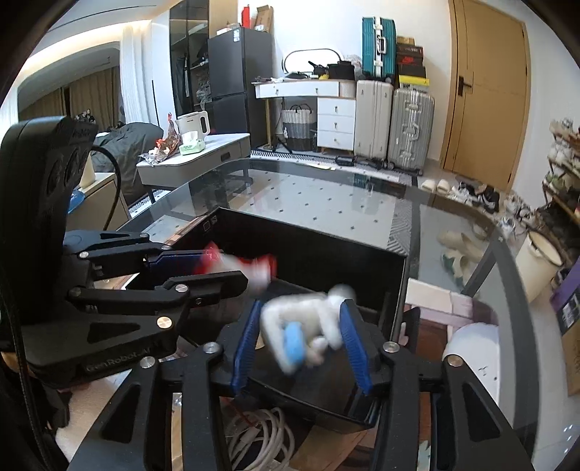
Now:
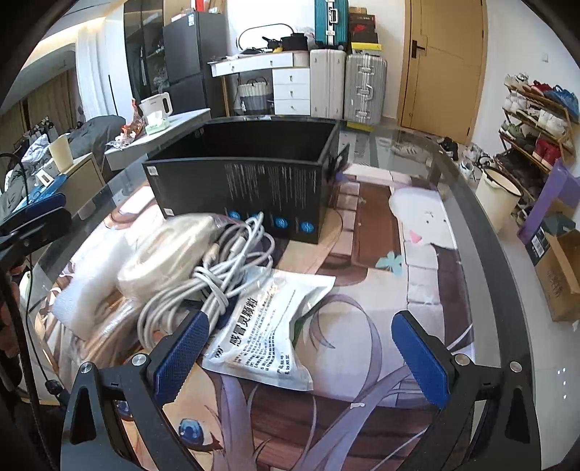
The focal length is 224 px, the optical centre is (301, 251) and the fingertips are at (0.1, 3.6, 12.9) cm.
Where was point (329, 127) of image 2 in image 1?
[398, 259]
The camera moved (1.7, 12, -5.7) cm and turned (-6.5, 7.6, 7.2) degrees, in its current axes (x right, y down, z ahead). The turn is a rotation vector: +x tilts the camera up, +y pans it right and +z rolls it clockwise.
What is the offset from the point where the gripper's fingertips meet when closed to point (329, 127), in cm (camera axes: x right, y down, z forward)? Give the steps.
Same point in image 1: (398, 259)
Lens distortion: too large to triangulate
Estimated depth ≈ 21.6 cm
Right of the camera ≈ 3.1 cm
Down from the camera ≈ -13.6 cm
Offset = (right, down, depth) - fingertips = (3.1, -13.6, 21.6) - (0.1, 3.6, 12.9) = (3.0, -17.2, 8.7) cm
If I closed now, would that point be between the fingertips? no
